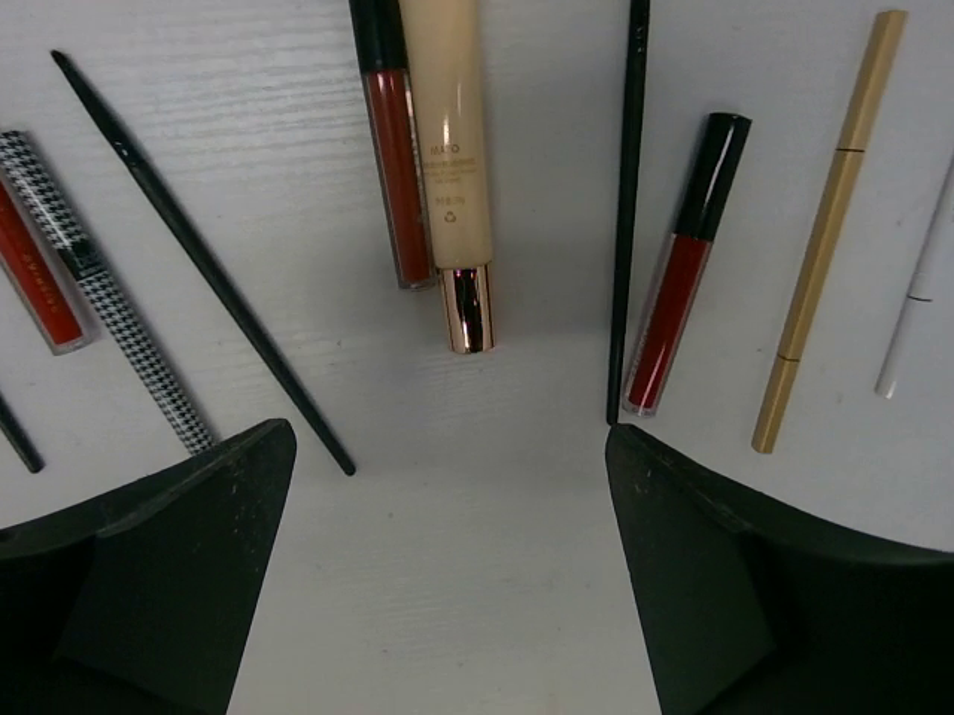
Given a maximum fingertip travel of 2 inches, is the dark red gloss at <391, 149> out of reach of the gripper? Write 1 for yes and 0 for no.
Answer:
1
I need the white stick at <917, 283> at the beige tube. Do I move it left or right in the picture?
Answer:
left
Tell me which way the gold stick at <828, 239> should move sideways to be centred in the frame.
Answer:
left
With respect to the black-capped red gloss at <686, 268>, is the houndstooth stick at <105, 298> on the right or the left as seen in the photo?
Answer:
left
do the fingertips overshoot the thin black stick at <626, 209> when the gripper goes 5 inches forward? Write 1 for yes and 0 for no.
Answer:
1
